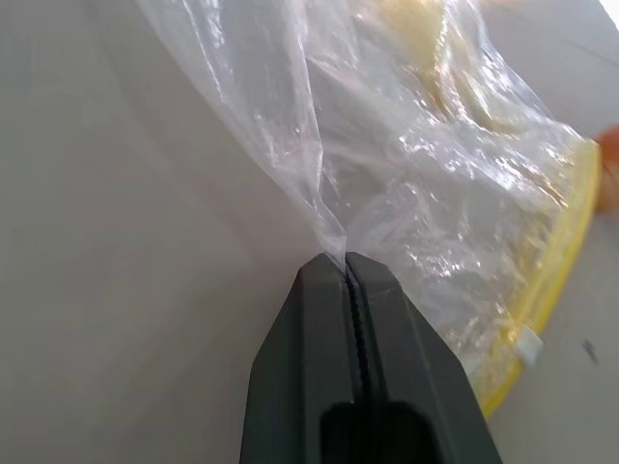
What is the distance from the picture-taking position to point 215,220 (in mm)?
96

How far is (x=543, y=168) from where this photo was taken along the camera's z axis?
0.526 feet

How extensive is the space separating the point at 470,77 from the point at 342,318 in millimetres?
139

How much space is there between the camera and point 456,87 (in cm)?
16.6

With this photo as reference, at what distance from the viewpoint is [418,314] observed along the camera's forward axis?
0.075 meters

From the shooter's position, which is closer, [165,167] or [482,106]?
[165,167]

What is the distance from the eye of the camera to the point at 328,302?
0.073m

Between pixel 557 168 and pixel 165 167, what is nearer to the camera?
pixel 165 167

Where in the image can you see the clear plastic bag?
(408, 175)

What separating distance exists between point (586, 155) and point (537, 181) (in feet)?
0.130

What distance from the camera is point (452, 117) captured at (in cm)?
15.5

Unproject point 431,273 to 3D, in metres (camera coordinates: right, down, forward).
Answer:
(0.030, 0.010, 0.112)

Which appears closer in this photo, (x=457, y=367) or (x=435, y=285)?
(x=457, y=367)

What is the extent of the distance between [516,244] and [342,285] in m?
0.075

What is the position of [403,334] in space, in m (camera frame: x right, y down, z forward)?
(0.014, 0.015, 0.068)

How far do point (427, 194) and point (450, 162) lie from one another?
0.017m

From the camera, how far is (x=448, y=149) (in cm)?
14.0

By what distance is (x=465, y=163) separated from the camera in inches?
5.48
